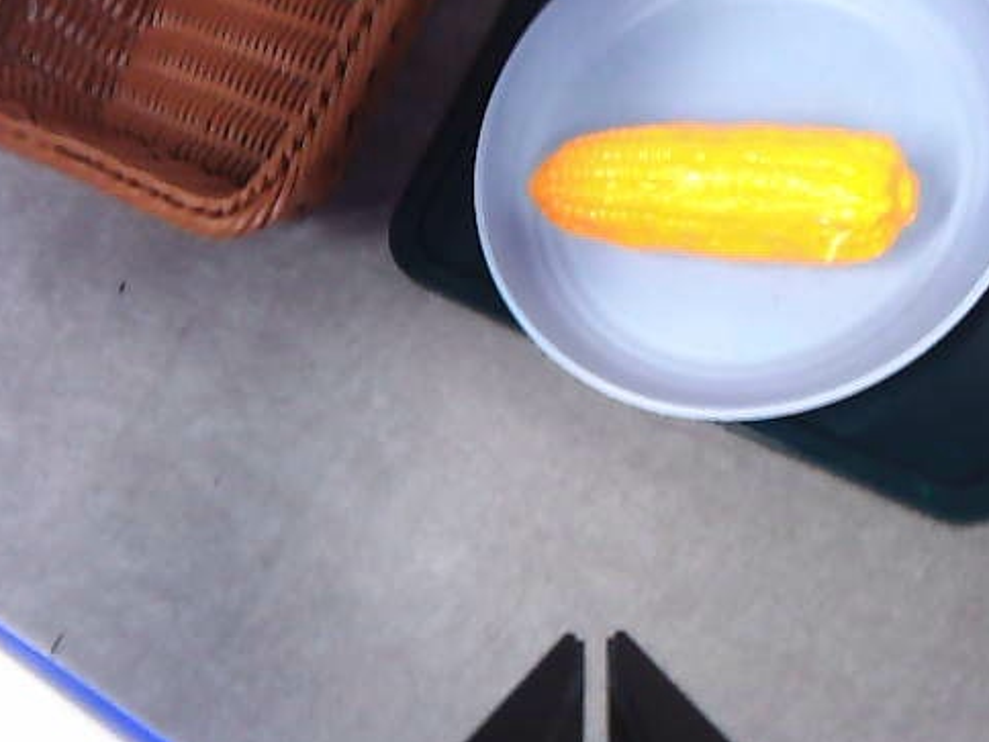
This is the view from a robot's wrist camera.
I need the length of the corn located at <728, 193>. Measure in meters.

It's about 0.137 meters long.

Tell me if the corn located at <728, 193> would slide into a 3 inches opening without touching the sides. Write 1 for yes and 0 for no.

1

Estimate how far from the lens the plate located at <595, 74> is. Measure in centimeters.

It's about 36.9 centimeters away.

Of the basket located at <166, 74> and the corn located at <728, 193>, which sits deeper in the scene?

The basket is more distant.

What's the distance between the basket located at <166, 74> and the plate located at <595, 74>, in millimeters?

~210 millimeters

